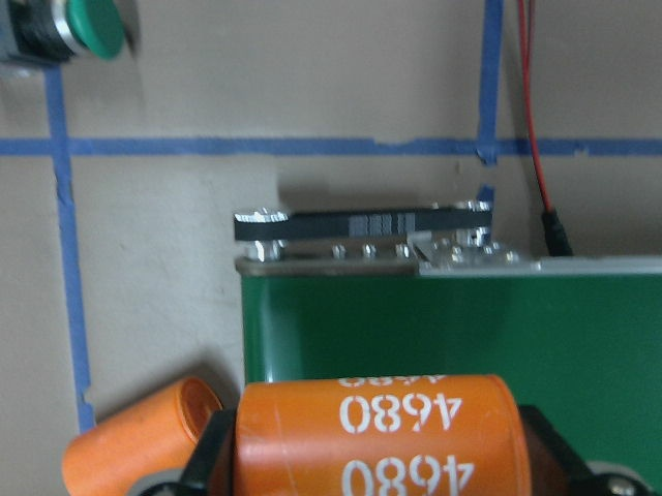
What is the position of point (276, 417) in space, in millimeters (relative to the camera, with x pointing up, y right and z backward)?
(-47, -16, -135)

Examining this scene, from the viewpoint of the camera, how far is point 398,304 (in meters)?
0.21

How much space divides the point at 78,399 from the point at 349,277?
207 millimetres

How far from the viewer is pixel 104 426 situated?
273 mm

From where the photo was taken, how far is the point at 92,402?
30.1 cm

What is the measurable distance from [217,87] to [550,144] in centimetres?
18.7

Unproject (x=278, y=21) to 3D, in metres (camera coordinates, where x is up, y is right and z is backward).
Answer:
(0.122, -0.029, -0.256)

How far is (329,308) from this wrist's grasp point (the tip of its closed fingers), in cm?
6.2

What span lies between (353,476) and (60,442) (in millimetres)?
263

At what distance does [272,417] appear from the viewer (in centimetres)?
13.5

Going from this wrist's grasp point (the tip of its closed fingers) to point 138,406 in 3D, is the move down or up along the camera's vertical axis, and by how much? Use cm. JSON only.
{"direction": "down", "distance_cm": 3.2}

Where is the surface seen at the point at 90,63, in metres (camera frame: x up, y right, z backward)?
(0.102, -0.133, -0.262)

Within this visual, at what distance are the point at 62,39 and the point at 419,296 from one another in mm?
207

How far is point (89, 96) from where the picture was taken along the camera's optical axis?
26.5cm

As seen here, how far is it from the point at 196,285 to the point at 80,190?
0.09 metres

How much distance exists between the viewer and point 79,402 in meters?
0.30

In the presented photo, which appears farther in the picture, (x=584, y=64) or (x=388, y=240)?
(x=584, y=64)

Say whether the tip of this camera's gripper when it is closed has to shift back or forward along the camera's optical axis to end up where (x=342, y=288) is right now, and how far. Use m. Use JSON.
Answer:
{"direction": "forward", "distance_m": 0.050}

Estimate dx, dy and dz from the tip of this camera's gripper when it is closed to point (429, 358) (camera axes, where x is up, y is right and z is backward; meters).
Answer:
(0.008, 0.031, -0.057)

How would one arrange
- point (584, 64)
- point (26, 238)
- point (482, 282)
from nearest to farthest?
1. point (482, 282)
2. point (584, 64)
3. point (26, 238)

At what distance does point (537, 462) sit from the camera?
12.7 centimetres

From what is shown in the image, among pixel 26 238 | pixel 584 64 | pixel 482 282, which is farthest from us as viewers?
pixel 26 238

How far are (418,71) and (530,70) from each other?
2.38 inches

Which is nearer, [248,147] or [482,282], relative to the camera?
[482,282]

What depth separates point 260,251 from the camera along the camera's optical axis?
0.21 metres

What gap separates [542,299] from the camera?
0.21 metres
